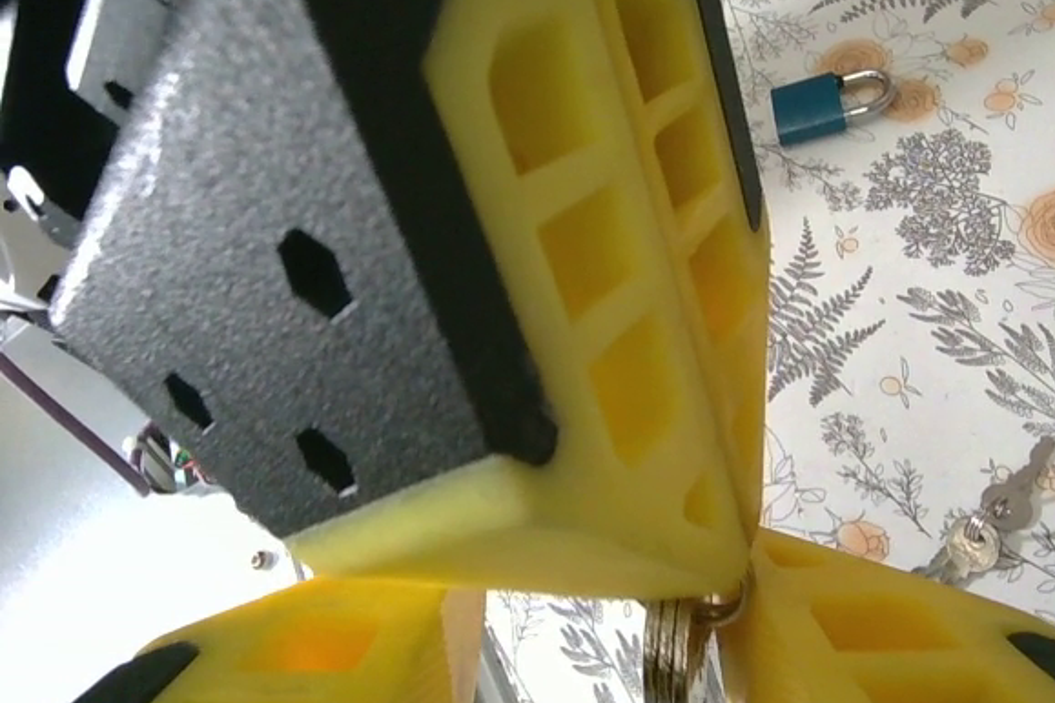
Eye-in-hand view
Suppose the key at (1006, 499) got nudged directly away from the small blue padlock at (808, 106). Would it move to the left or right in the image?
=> right
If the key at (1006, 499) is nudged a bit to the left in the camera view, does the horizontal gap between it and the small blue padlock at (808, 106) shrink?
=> yes
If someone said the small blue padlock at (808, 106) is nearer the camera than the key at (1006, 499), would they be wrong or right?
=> wrong
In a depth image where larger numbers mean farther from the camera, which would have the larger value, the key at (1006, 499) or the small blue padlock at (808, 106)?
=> the small blue padlock
